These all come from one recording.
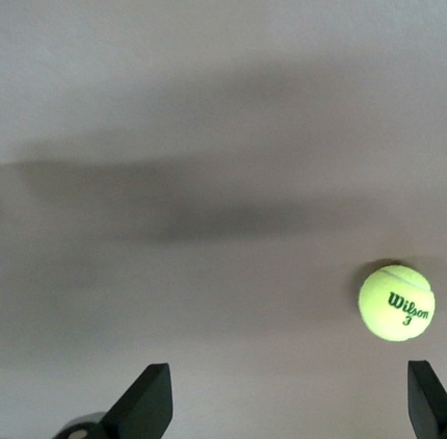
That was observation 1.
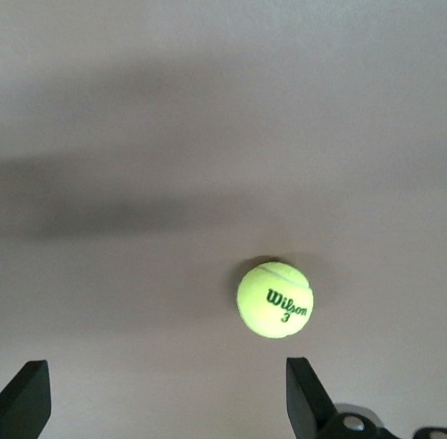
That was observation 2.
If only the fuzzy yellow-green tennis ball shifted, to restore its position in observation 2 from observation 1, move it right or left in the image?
left

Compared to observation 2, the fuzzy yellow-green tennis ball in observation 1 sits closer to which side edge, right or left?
right

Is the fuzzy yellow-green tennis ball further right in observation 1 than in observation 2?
yes

